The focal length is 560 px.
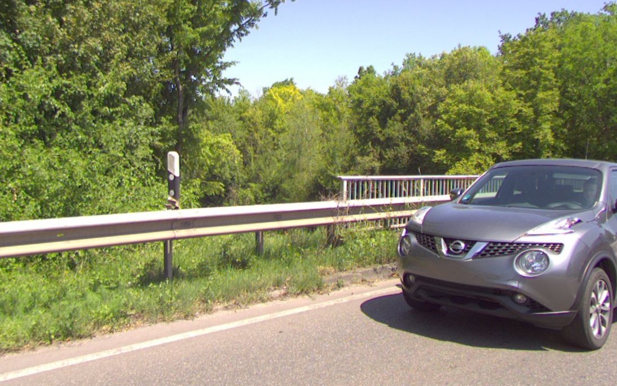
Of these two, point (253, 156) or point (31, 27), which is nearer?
point (31, 27)

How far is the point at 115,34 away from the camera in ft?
31.3

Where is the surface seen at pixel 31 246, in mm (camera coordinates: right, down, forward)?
(-2366, 446, 4557)

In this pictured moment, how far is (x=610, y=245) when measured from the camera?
4.99 metres

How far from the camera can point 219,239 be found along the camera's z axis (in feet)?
21.4

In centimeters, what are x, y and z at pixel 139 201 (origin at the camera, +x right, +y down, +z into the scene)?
(-266, 14, 855)

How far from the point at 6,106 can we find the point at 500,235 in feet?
22.6

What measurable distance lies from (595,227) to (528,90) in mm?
42399

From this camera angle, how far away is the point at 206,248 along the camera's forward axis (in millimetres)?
7046

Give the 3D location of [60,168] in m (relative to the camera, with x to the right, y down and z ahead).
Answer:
(-3.20, -0.30, 6.89)

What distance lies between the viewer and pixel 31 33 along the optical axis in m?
7.83

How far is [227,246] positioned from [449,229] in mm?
2575

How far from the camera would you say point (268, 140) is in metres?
63.5

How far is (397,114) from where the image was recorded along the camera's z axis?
48.7 metres

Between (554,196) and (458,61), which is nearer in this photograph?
(554,196)

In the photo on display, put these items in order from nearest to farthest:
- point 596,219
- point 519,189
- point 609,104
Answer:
point 596,219
point 519,189
point 609,104

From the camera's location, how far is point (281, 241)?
7987mm

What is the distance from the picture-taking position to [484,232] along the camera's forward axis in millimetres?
5153

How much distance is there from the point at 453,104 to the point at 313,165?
560 inches

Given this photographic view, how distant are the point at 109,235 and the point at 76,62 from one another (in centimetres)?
474

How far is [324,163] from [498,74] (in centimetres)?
1700

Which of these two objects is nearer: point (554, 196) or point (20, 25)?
point (554, 196)

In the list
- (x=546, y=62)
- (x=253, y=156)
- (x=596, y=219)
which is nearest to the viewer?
(x=596, y=219)
